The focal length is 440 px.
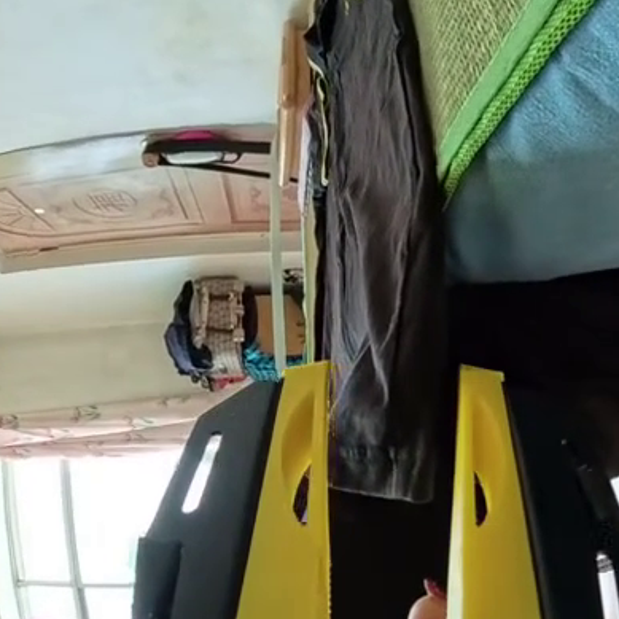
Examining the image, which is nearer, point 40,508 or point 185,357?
point 185,357

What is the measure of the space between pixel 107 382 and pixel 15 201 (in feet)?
5.44

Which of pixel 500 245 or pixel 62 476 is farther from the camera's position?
pixel 62 476

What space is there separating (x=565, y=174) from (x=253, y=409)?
0.458ft

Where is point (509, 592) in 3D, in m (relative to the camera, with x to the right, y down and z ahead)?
(0.030, 0.044, 0.055)

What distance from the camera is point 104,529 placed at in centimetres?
310.4

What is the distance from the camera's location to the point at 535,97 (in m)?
0.13

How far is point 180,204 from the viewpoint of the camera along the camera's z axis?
6.986 ft

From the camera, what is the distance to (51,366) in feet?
10.32

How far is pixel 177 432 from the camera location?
10.081 ft

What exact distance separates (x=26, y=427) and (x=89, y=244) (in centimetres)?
160.2

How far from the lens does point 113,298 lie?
2.87 m

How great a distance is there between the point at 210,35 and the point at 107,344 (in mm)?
2589

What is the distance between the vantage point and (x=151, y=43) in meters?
1.20

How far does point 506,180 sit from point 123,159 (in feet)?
6.13

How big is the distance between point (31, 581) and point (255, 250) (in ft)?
10.76

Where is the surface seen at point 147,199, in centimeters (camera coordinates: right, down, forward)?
(-77.4, -52.6, 205.0)

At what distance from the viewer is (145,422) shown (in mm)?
3053

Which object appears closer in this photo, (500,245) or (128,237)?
(500,245)

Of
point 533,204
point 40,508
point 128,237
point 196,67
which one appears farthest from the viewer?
point 40,508

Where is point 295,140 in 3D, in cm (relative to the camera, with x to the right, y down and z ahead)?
(-4.6, -43.5, 112.3)

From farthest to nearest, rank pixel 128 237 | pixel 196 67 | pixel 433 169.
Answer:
pixel 128 237, pixel 196 67, pixel 433 169

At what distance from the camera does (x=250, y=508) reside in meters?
0.07
